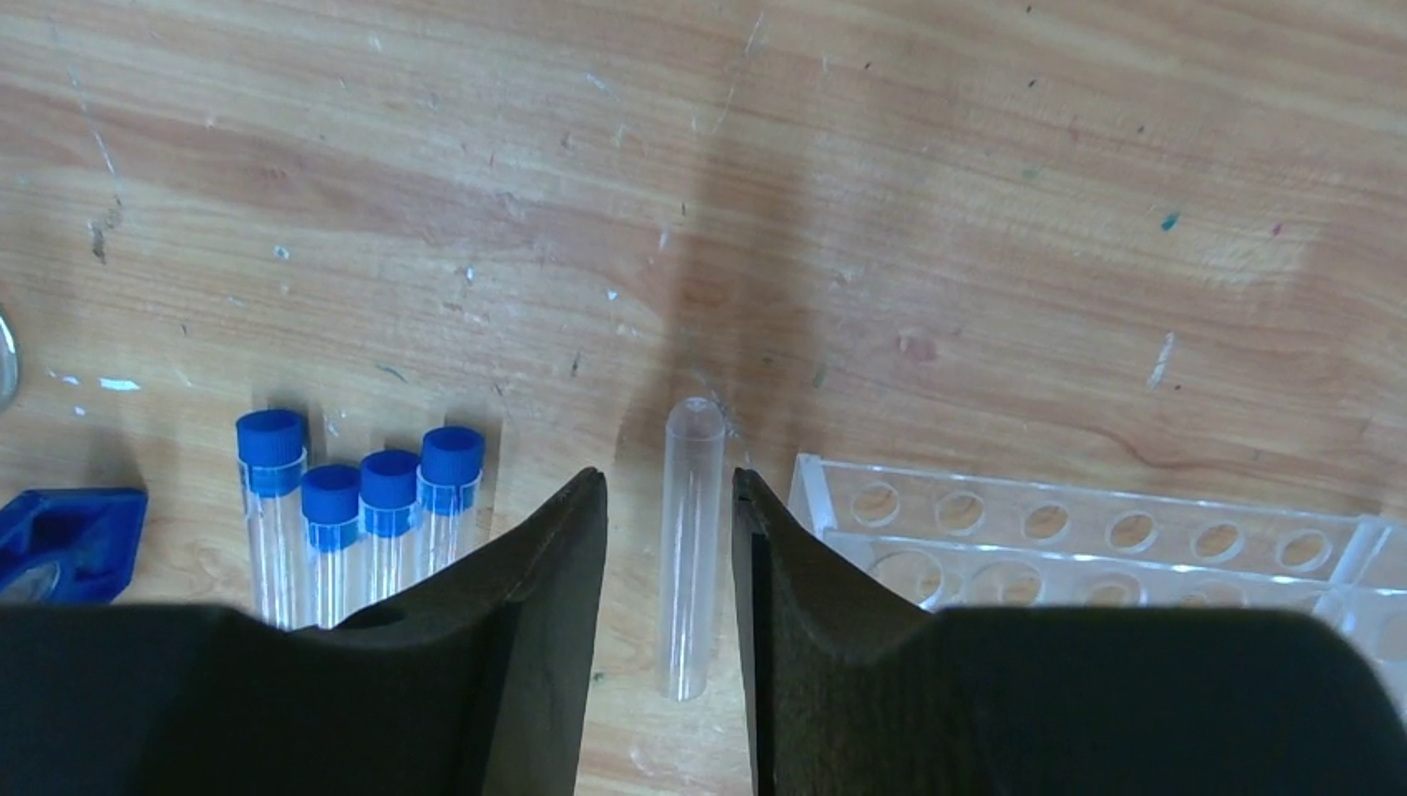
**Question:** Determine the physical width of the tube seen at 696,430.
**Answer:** 1.3 centimetres

